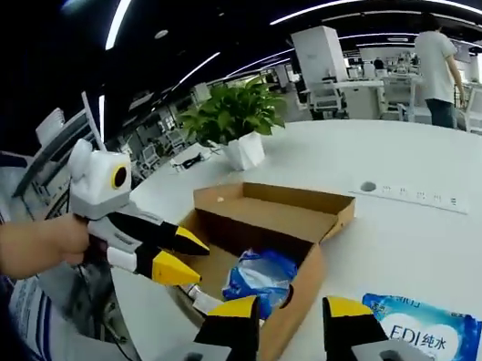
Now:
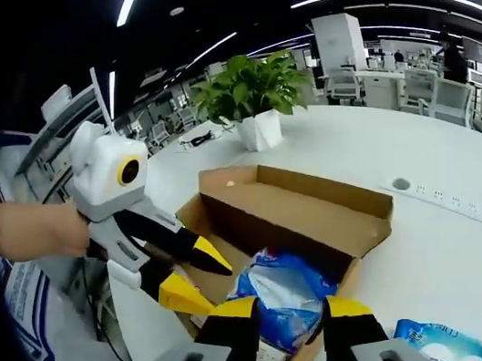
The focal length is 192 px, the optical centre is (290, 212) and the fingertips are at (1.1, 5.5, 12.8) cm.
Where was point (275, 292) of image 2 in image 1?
[259, 279]
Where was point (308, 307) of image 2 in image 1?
[282, 286]
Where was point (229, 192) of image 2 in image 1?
[219, 206]
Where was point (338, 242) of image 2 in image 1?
[302, 234]
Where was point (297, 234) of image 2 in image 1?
[272, 232]
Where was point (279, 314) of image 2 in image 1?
[261, 293]
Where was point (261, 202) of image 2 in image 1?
[246, 212]
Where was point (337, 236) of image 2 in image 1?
[303, 231]
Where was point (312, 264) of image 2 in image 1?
[286, 255]
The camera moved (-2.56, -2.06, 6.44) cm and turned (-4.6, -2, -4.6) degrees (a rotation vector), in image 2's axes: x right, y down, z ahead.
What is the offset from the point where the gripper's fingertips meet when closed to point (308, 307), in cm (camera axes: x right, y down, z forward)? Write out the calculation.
Match in image 1: (282, 286)
Lens distortion: too large to triangulate
Estimated depth ≈ 17.4 cm
Right of the camera ≈ 1.7 cm
Down from the camera ≈ 9.4 cm
Offset = (right, down, depth) - fingertips = (1.7, 9.4, 17.4) - (1.1, 5.5, 12.8) = (0.6, 3.9, 4.6) cm
Between the fingers? no
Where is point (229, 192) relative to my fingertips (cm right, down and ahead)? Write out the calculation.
Match in image 1: (219, 206)
Lens distortion: small
Corrected for the turn = (219, 206) rotated by (4.6, 2, 4.6) degrees = (227, 185)
Shift in y = 185 - 192 = -7 px, too small to triangulate
Estimated depth ≈ 33.0 cm
Right of the camera ≈ -11.0 cm
Down from the camera ≈ -3.6 cm
Offset = (right, down, depth) - fingertips = (-11.0, -3.6, 33.0) - (1.1, 5.5, 12.8) = (-12.1, -9.1, 20.2) cm
Between the fingers? no
